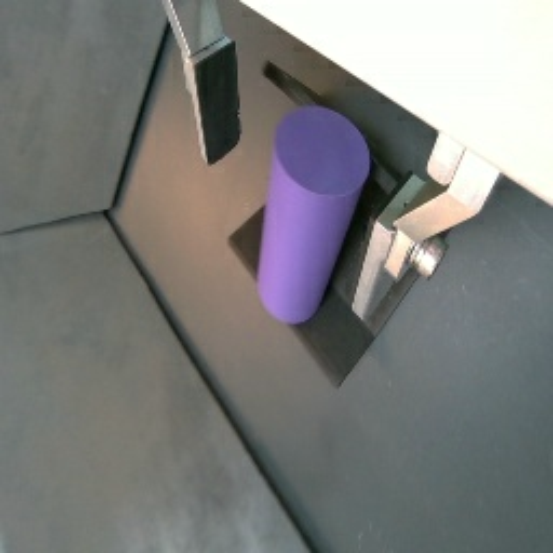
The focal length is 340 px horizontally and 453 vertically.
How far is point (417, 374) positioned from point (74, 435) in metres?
0.314

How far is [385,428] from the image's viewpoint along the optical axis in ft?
0.830

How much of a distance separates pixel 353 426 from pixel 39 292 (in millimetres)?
351

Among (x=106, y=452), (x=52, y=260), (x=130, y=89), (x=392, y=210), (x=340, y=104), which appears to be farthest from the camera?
(x=52, y=260)

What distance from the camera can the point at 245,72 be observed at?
289 millimetres

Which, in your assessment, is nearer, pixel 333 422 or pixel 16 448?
pixel 333 422

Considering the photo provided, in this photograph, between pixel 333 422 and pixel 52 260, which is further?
pixel 52 260

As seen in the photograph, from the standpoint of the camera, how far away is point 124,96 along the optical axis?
1.138 feet

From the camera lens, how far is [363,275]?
0.413ft

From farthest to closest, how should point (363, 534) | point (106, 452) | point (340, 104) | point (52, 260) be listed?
point (52, 260) → point (106, 452) → point (363, 534) → point (340, 104)

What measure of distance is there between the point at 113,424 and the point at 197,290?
0.127 metres

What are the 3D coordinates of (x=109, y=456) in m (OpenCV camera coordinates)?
(-0.153, 0.129, 0.317)

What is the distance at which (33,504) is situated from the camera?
1.002 feet

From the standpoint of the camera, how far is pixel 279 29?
0.269 metres

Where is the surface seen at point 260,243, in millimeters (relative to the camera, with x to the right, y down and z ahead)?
(-8, -20, 269)

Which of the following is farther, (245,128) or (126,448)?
(126,448)

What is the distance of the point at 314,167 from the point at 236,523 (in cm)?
24.8

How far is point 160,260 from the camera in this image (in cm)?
36.9

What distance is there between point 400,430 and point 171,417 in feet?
0.685

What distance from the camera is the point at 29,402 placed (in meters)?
0.336

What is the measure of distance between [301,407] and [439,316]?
0.416 ft

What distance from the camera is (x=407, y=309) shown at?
0.237 m

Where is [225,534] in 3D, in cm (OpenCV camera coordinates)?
(-3.9, 17.0, 29.3)
